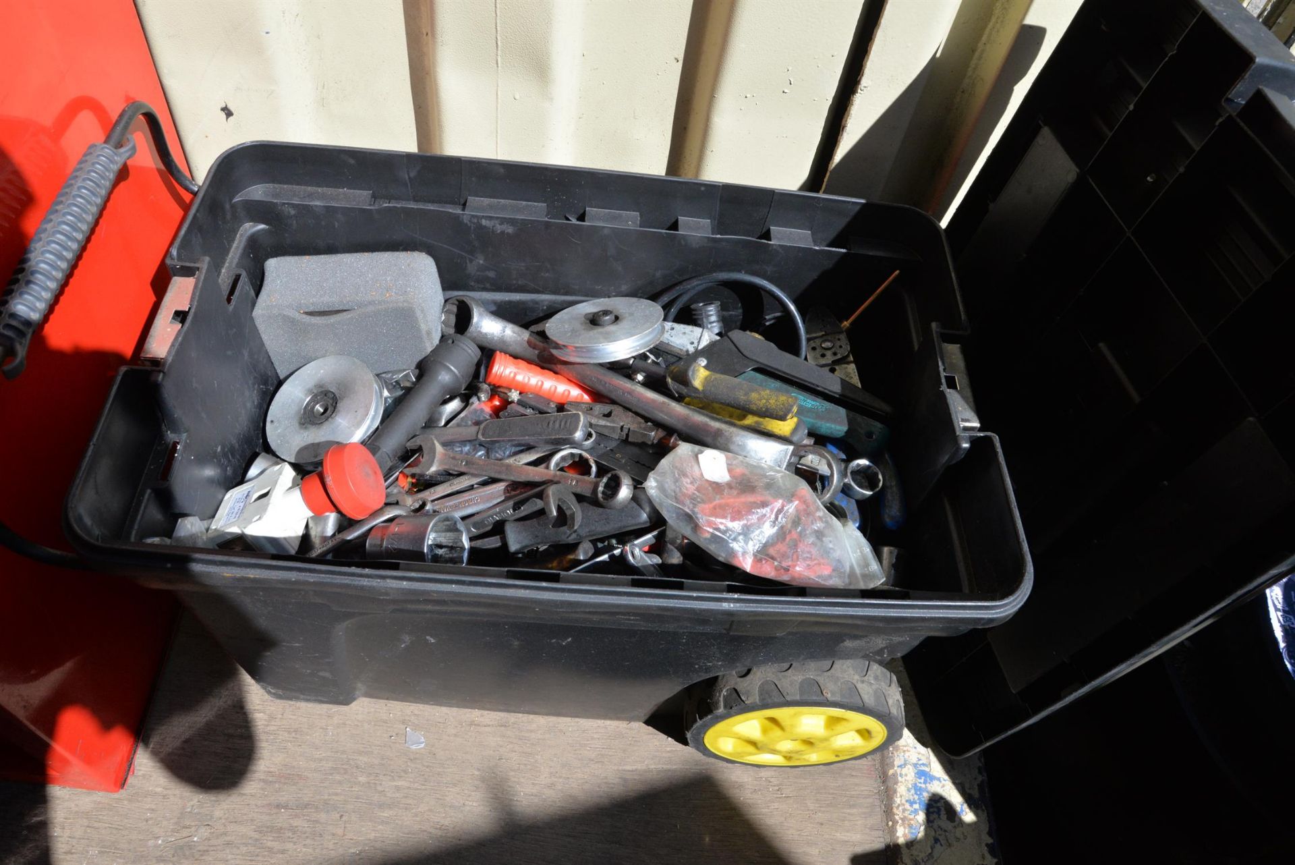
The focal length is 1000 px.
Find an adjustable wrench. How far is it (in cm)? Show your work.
Pixel: (521, 430)
Endpoints: (420, 434), (589, 429)
Apparent size = √((589 − 420)² + (434 − 429)²) = 169 px
Real size ≈ 11.9 cm
Depth = focal length × real size / apparent size = 1000 × 11.9 / 169 = 70.4 cm
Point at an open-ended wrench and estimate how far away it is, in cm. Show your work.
Pixel: (531, 474)
Endpoints: (409, 443), (632, 492)
Apparent size = √((632 − 409)² + (492 − 443)²) = 228 px
Real size ≈ 15.7 cm
Depth = focal length × real size / apparent size = 1000 × 15.7 / 228 = 68.9 cm
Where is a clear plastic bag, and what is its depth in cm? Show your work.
Pixel: (761, 519)
Endpoints: (654, 470), (882, 579)
Apparent size = √((882 − 654)² + (579 − 470)²) = 253 px
Real size ≈ 16.8 cm
Depth = focal length × real size / apparent size = 1000 × 16.8 / 253 = 66.4 cm
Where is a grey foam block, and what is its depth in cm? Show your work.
Pixel: (350, 308)
Endpoints: (253, 312), (440, 304)
Apparent size = √((440 − 253)² + (312 − 304)²) = 187 px
Real size ≈ 13.8 cm
Depth = focal length × real size / apparent size = 1000 × 13.8 / 187 = 73.8 cm
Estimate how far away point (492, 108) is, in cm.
81.3
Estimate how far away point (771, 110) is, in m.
0.803
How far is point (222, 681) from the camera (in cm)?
77.1
